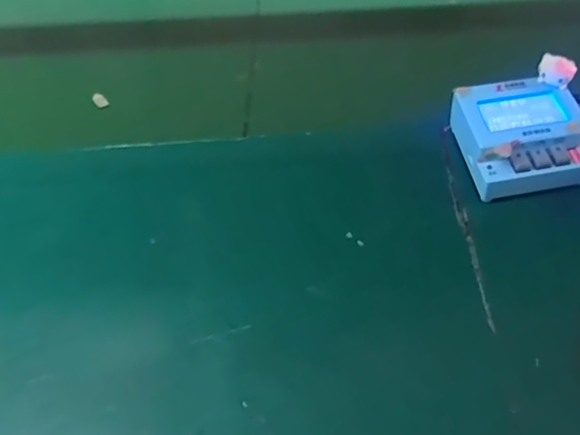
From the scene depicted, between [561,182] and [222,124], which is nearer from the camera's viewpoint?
[561,182]

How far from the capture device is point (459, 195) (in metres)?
0.450

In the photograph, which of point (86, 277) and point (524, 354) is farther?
point (86, 277)

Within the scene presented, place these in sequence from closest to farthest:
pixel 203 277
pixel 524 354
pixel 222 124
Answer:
pixel 524 354
pixel 203 277
pixel 222 124

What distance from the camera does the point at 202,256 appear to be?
44.9cm

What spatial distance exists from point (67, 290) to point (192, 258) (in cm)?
8.8

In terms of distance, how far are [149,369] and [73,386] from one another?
0.153 ft

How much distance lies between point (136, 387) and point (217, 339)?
0.056 meters

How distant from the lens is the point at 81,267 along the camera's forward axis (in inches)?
18.13

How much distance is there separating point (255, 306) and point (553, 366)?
0.700 ft

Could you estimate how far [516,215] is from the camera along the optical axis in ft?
1.423

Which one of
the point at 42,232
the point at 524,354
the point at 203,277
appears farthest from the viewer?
the point at 42,232

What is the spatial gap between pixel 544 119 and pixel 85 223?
38.6 cm

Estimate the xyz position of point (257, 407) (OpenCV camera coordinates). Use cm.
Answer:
(-1.8, 12.3, 37.2)

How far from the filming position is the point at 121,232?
476mm

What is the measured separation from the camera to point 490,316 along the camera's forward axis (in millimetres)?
380

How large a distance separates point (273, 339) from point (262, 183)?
0.152 metres

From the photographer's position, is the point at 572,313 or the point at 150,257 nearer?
the point at 572,313

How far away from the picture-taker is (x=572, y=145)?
0.424 meters

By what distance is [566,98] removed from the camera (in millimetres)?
443

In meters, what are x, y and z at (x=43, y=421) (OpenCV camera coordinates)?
(-0.147, 0.127, 0.387)

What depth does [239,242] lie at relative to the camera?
0.455m

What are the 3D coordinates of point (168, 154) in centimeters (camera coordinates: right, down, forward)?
(-10.1, -5.6, 52.0)
